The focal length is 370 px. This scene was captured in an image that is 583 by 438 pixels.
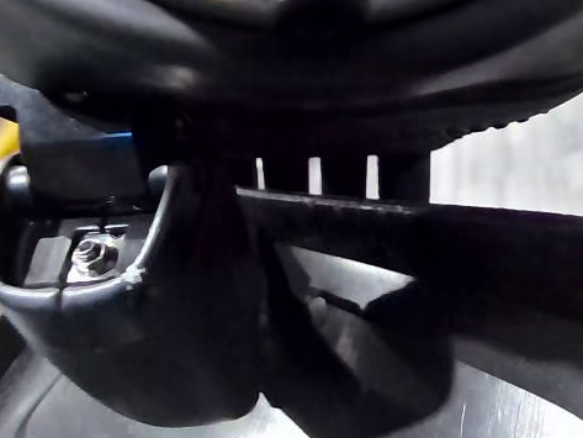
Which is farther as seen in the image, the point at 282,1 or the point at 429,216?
the point at 429,216

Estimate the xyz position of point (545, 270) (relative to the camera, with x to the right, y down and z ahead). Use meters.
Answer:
(0.053, 0.011, 0.079)

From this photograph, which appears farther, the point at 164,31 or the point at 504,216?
the point at 504,216

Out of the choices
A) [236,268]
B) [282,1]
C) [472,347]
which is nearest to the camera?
[282,1]

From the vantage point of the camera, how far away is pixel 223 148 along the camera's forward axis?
0.197 ft

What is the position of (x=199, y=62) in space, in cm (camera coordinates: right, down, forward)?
(-1.1, -1.9, 4.5)

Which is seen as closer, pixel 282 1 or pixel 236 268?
pixel 282 1

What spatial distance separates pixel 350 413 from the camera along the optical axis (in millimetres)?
102

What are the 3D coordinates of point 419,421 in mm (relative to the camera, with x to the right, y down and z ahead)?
(32, 51, 96)

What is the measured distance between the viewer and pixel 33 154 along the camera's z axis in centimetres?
4.9

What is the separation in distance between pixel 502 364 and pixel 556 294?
23mm

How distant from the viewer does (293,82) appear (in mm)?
48

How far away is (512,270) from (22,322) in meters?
0.090

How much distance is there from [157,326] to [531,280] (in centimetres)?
7.6

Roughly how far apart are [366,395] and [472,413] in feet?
0.084

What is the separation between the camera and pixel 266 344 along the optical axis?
0.107 m

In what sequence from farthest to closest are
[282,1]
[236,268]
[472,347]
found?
[472,347] > [236,268] > [282,1]

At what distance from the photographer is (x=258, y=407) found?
0.354 ft

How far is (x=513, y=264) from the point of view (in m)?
0.081

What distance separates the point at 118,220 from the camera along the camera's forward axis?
53 mm

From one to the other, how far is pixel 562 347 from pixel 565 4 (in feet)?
0.237

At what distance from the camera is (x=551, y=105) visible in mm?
63

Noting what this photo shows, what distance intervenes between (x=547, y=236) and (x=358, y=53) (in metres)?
0.057
